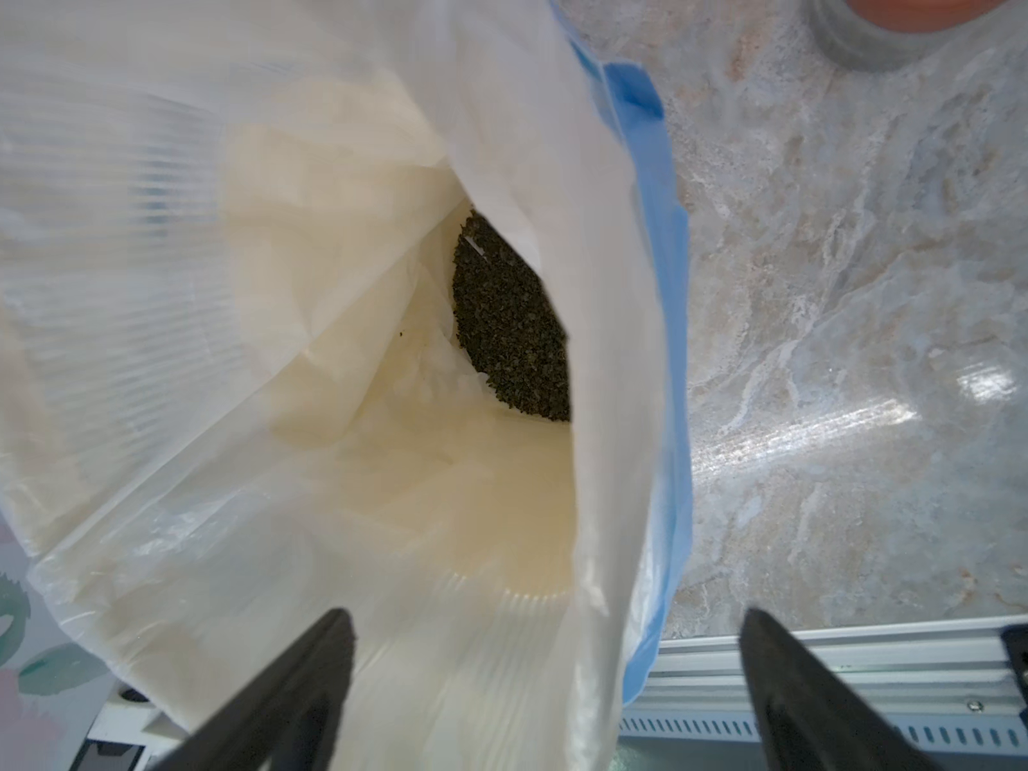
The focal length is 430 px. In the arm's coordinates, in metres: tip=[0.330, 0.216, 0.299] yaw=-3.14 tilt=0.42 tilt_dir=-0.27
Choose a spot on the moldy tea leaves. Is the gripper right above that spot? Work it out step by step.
Moldy tea leaves: at (511, 320)
Spot straight below the gripper: (699, 333)
Gap right in the picture ≈ -0.151 m
Gap up in the picture ≈ 0.001 m
Picture right, in the arm's axes = (cos(yaw), sin(yaw)) = (cos(-3.14), sin(-3.14)) = (-1.000, -0.002)
Picture up, in the arm's axes = (-sin(yaw), cos(yaw)) = (0.002, -1.000)
Move = gap right * picture right + gap up * picture up = -0.151 * (-1.000, -0.002) + 0.001 * (0.002, -1.000) = (0.151, -0.001) m
Target = tip + move = (0.330, 0.216) + (0.151, -0.001) = (0.481, 0.215) m
Distance to move = sqrt(0.151^2 + (-0.001)^2) = 0.151 m
Lined up (within 0.02 m)? 0.151 >= 0.02, so no
